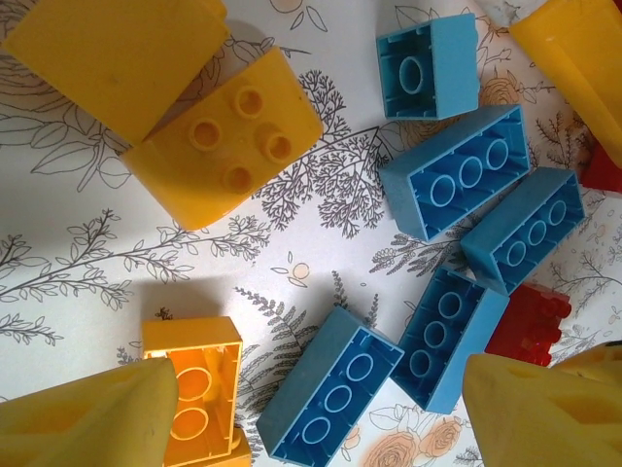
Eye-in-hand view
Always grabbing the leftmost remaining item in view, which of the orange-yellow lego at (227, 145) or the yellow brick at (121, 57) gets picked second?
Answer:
the orange-yellow lego
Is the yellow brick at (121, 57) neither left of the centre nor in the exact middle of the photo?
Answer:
no
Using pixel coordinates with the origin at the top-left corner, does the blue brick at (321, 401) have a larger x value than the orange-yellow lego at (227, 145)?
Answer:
yes
